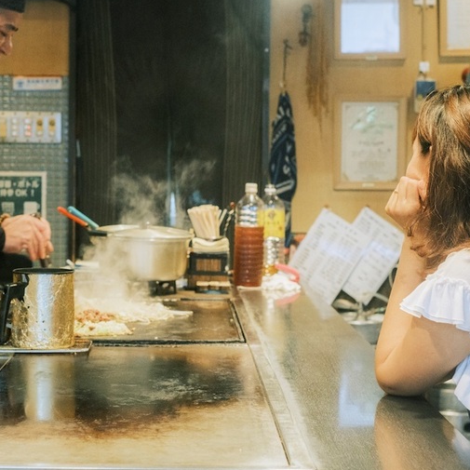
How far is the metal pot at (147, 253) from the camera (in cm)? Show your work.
Opposite edges: (106, 244), (189, 247)
Physical size ≈ 28.1 cm
Apparent size = √((189 − 106)² + (247 − 244)²) = 83 px
Focal length ≈ 820 px
Depth = focal length × physical size ÷ apparent size = 820 × 28.1 ÷ 83 = 277.6 cm
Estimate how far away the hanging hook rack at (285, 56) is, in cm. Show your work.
Opposite edges: (288, 39), (285, 90)
Physical size ≈ 29.1 cm
Apparent size = √((288 − 285)² + (90 − 39)²) = 51 px
Depth = focal length × physical size ÷ apparent size = 820 × 29.1 ÷ 51 = 467.9 cm
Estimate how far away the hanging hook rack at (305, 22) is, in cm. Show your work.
Opposite edges: (307, 3), (303, 46)
Physical size ≈ 24.2 cm
Apparent size = √((307 − 303)² + (46 − 3)²) = 43 px
Depth = focal length × physical size ÷ apparent size = 820 × 24.2 ÷ 43 = 461.5 cm
